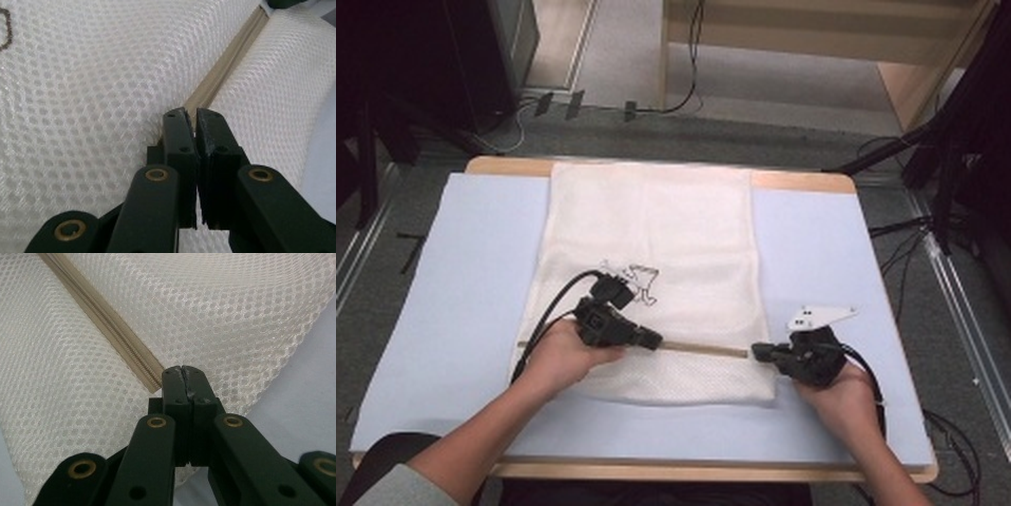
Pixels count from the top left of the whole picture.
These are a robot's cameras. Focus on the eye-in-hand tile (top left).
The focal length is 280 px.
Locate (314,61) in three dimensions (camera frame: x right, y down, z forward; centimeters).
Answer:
(10.6, -4.7, 19.9)

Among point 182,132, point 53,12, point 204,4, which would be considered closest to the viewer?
point 182,132

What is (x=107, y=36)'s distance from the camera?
0.132 metres

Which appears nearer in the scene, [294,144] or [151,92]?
[151,92]

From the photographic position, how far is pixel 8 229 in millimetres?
89

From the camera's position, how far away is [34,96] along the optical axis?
0.105 m

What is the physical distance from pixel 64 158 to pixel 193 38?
0.304ft

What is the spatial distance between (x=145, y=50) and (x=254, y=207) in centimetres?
9.4

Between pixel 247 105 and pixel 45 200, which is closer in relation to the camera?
pixel 45 200

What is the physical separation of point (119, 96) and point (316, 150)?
0.157m

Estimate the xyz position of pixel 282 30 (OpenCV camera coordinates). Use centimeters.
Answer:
(8.0, -6.7, 19.4)

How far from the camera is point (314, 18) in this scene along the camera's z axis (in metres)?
0.211

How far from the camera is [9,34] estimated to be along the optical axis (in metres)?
0.106

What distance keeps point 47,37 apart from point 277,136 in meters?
0.136

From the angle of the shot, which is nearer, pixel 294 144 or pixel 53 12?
pixel 53 12

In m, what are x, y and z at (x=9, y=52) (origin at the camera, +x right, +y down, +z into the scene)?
(-0.061, -0.028, 0.104)

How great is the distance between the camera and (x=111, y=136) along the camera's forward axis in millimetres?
106

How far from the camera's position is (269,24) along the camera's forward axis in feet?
0.648

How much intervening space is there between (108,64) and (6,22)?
42mm

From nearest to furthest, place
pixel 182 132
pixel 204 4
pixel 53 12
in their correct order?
pixel 182 132, pixel 53 12, pixel 204 4

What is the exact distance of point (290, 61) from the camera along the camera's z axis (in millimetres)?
186

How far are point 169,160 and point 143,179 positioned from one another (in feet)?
0.045

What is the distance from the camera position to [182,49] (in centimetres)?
14.3
